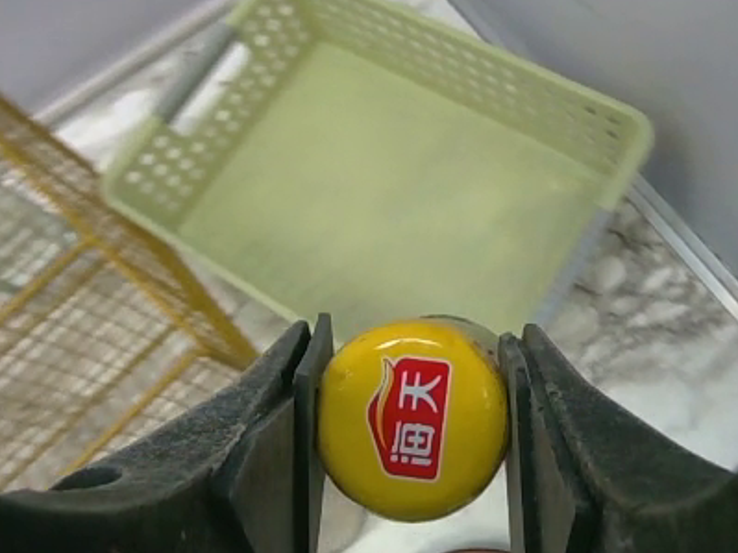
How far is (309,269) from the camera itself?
0.519 metres

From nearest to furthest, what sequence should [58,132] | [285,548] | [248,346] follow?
[285,548] < [248,346] < [58,132]

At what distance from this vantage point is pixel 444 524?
0.443m

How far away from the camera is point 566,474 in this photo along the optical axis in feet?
0.239

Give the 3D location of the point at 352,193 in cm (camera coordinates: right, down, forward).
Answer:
(-1.1, -6.1, 52.9)

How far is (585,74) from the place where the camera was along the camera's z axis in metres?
0.501

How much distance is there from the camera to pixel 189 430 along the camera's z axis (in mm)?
93

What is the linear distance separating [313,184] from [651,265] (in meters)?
0.247

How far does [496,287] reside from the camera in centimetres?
47.8

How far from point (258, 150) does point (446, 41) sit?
17.4 centimetres

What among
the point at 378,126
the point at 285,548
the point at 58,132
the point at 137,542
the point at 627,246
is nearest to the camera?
the point at 137,542

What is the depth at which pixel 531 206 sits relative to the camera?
0.489m

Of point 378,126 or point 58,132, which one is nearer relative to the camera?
point 378,126

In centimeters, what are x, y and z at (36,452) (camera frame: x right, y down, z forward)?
(-22.8, 12.1, 53.3)

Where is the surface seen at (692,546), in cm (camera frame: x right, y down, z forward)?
(1.9, 1.6, 4.2)

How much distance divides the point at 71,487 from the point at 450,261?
42.7 centimetres

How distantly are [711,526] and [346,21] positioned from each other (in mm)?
529

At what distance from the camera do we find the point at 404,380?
4.48 inches

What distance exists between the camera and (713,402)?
16.59 inches

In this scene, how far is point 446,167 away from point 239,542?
456 millimetres

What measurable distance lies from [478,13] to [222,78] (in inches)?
8.18

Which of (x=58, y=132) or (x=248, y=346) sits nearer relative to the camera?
(x=248, y=346)

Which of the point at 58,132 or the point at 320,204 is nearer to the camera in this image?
the point at 320,204
